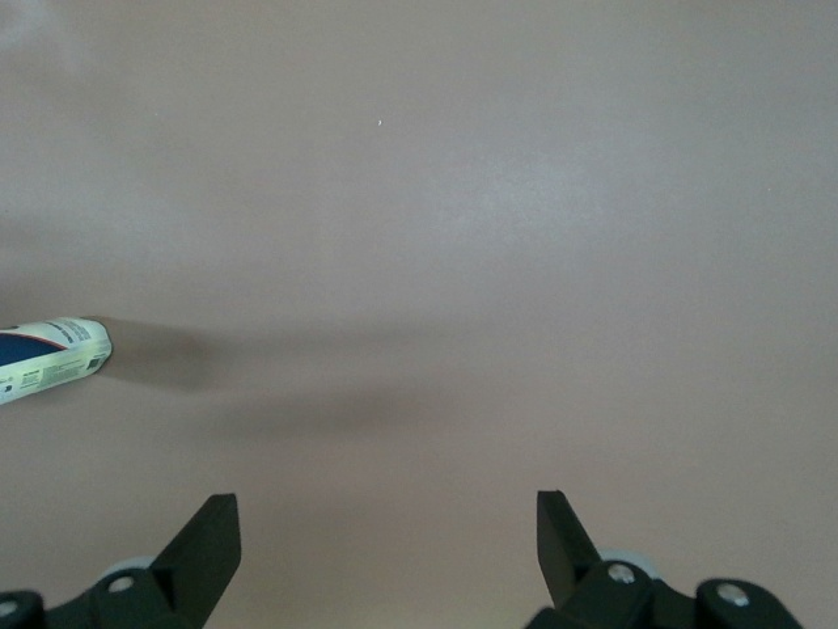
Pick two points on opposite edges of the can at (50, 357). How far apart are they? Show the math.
Physical span ≈ 6.7 cm
Opposite edges: (39, 323), (59, 383)
Span in pixels = sqrt((59 - 39)^2 + (383 - 323)^2) = 63 px
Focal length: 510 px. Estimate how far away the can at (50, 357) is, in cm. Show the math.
Depth = focal length * physical span / span in pixels = 510 * 6.7 / 63 = 54.2 cm
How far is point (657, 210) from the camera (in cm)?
58.4
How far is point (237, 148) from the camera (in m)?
0.59
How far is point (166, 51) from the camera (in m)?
0.58
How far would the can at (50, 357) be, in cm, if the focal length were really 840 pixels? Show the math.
Depth = focal length * physical span / span in pixels = 840 * 6.7 / 63 = 89.3 cm
